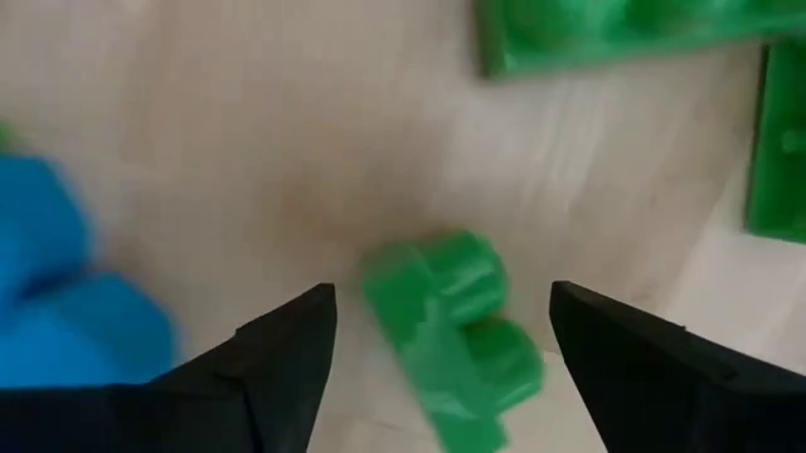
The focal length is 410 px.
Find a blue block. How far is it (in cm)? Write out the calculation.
Position in the image: (43, 225)
Endpoints: (45, 162), (45, 281)
Size in the image = 281 - 162 = 119 px
Physical size ≈ 3.6 cm
Distance from the camera = focal length · physical size / size in the image = 410 · 3.6 / 119 = 12.4 cm
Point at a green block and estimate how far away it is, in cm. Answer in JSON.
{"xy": [435, 282], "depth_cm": 10.6}
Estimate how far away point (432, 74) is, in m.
0.13
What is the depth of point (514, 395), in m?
0.12
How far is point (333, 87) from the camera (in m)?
0.12
